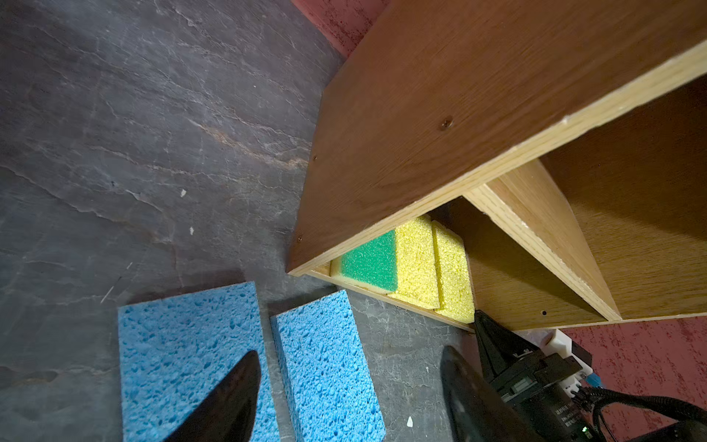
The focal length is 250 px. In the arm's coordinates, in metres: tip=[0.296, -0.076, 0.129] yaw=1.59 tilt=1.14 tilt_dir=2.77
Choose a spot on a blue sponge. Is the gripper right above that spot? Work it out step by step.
Blue sponge: at (335, 410)
Going straight down, the gripper lands at: (237, 371)
Offset right in the picture ≈ 0.076 m
Offset up in the picture ≈ -0.024 m
Picture right, in the arm's axes = (cos(yaw), sin(yaw)) = (cos(1.59), sin(1.59)) = (-0.019, 1.000)
Picture up, in the arm's axes = (-sin(yaw), cos(yaw)) = (-1.000, -0.019)
Move = offset right × picture right + offset up × picture up = 0.076 × (-0.019, 1.000) + (-0.024) × (-1.000, -0.019) = (0.023, 0.076) m
New position = tip + move = (0.296, -0.076) + (0.023, 0.076) = (0.319, 0.000) m
Length of the move = √(0.023² + 0.076²) = 0.079 m
Lined up (within 0.02 m)? 0.079 ≥ 0.02, so no
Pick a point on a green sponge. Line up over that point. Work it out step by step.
Green sponge: at (366, 267)
Going straight down, the gripper lands at: (237, 371)
Offset right in the picture ≈ 0.089 m
Offset up in the picture ≈ 0.079 m
Picture right, in the arm's axes = (cos(yaw), sin(yaw)) = (cos(1.59), sin(1.59)) = (-0.019, 1.000)
Picture up, in the arm's axes = (-sin(yaw), cos(yaw)) = (-1.000, -0.019)
Move = offset right × picture right + offset up × picture up = 0.089 × (-0.019, 1.000) + 0.079 × (-1.000, -0.019) = (-0.081, 0.087) m
New position = tip + move = (0.296, -0.076) + (-0.081, 0.087) = (0.215, 0.011) m
Length of the move = √((-0.081)² + 0.087²) = 0.119 m
Lined up before the move (within 0.02 m)? 0.119 ≥ 0.02, so no
